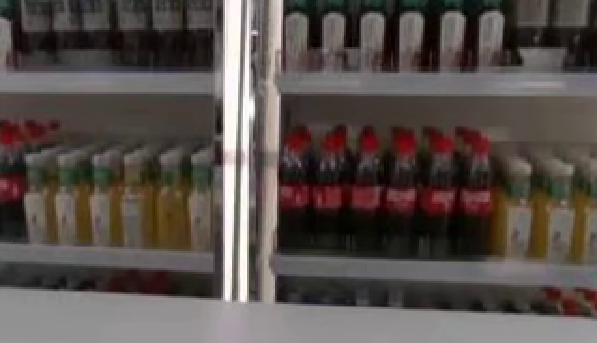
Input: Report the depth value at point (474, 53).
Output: Approx. 122.6 cm
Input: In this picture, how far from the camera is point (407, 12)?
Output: Approx. 121.6 cm
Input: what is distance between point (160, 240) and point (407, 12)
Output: Approx. 66.1 cm
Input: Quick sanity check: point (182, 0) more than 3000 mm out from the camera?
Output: No
